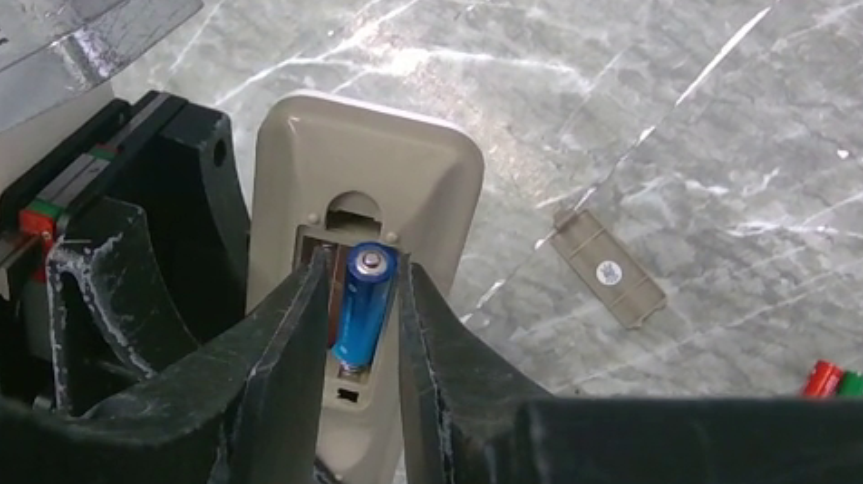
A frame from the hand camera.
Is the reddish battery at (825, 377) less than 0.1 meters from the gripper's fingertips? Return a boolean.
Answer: false
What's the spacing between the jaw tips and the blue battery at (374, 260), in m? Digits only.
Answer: 0.005
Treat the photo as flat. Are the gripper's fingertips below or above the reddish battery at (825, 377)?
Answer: above
